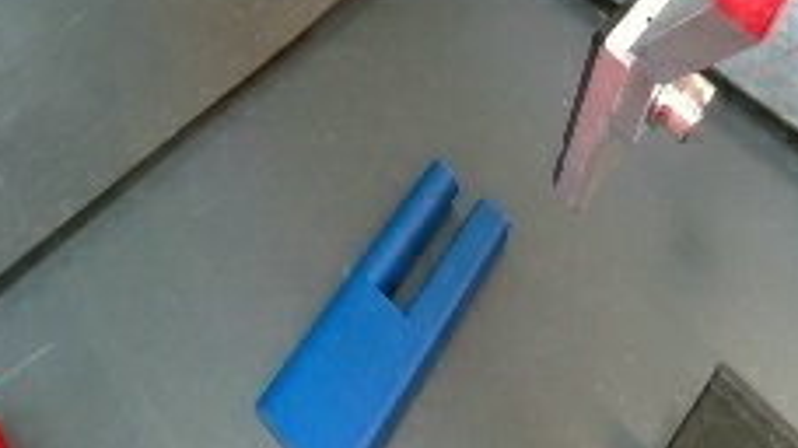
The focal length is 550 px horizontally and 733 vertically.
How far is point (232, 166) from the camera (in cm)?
24.3
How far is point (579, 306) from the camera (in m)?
0.21
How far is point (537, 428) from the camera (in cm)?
19.3
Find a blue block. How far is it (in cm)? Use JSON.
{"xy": [337, 400], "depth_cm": 18.1}
